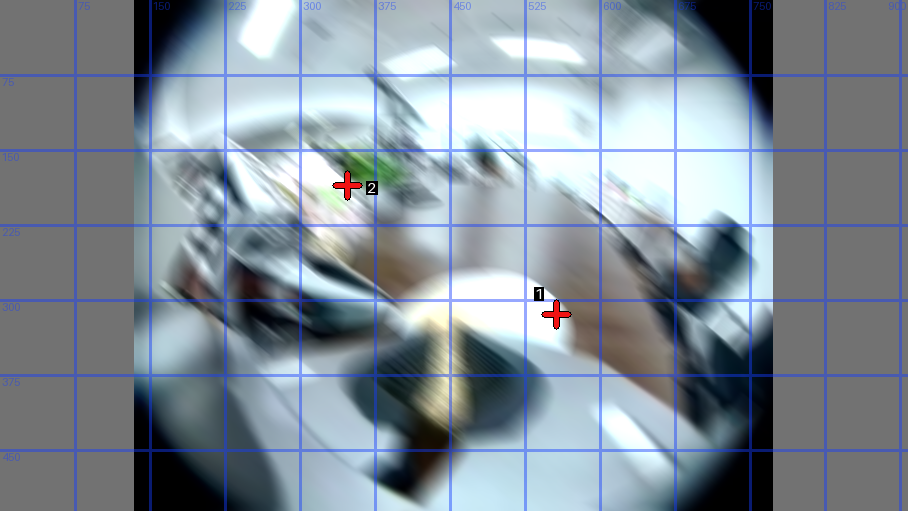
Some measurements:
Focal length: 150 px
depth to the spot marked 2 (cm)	19.3
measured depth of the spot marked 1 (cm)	13.8
